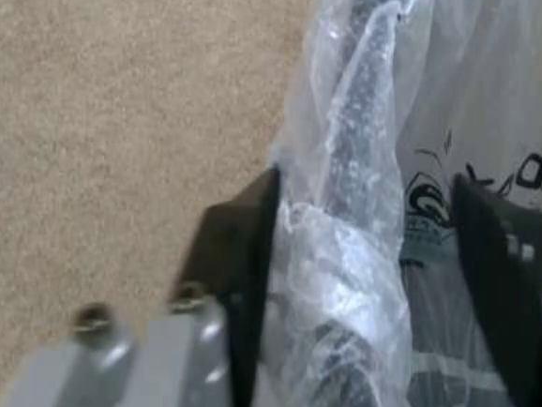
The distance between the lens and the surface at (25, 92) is 35.5 centimeters.
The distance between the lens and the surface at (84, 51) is 36.3 centimeters.
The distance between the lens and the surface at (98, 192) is 34.2 centimeters.
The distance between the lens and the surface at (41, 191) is 34.1 centimeters.
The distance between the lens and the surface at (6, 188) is 34.0 centimeters.
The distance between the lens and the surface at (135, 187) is 34.3 centimeters.
